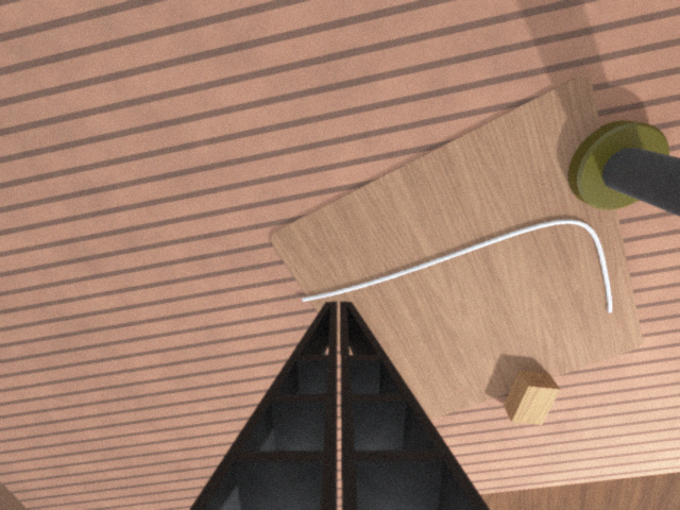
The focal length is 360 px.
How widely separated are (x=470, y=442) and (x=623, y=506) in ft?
5.983

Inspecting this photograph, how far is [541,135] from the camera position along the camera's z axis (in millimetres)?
373

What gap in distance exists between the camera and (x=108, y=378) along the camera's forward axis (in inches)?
20.74

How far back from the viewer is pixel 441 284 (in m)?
0.452

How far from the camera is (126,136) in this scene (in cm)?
37.7

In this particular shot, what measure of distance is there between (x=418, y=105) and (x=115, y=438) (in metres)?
0.669

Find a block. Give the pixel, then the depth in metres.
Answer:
[530, 397], 0.497 metres

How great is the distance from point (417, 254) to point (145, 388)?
0.444 meters

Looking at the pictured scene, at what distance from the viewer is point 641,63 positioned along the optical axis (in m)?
0.346

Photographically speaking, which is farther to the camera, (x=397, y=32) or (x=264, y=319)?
(x=264, y=319)

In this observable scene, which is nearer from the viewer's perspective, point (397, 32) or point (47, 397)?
point (397, 32)

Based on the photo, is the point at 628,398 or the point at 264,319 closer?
the point at 264,319

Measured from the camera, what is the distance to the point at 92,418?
22.17 inches

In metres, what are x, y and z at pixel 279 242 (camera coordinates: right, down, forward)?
(-0.071, -0.015, 0.427)

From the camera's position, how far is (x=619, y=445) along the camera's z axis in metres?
0.588

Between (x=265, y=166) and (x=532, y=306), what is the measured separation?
378mm

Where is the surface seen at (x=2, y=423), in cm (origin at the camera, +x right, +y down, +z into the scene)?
(-53.5, 26.7, 56.9)

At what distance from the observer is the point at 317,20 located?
331 mm
